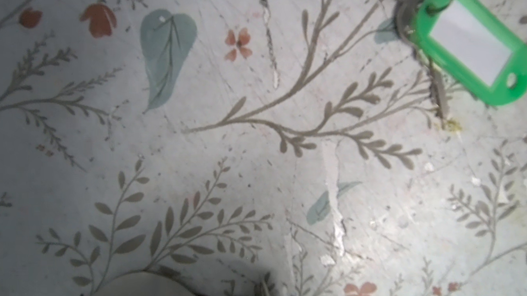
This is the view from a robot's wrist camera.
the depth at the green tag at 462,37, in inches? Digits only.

3.7

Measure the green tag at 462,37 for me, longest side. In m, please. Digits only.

0.049

